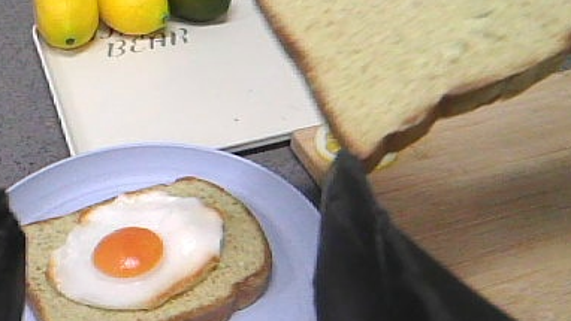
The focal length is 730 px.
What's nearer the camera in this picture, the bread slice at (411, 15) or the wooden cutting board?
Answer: The bread slice
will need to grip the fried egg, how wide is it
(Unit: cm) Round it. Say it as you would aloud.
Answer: Ten centimetres
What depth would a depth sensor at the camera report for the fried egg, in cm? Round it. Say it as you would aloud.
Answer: Forty-two centimetres
